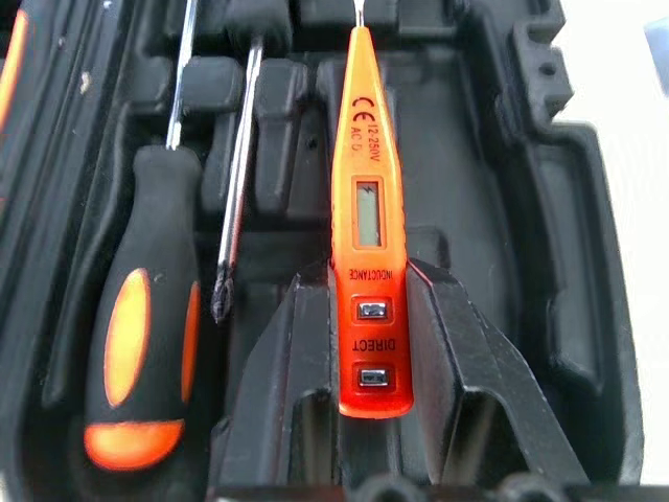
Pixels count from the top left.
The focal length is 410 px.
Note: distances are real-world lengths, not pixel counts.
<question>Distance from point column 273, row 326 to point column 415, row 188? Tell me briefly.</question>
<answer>Around 3.1 in.</answer>
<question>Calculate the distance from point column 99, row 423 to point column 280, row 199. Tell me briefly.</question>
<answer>That's roughly 2.8 in.</answer>
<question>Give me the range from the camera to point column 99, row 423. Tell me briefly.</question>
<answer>Its depth is about 3.6 in.</answer>
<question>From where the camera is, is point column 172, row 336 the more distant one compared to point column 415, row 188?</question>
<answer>No.</answer>
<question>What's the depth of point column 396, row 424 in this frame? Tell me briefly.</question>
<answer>3.6 in, roughly.</answer>
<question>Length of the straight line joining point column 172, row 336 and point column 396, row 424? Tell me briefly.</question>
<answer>The distance is about 2.3 in.</answer>
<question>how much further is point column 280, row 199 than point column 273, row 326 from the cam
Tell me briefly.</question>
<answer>My estimate is 1.9 in.</answer>
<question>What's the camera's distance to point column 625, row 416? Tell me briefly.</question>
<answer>Roughly 3.4 in.</answer>
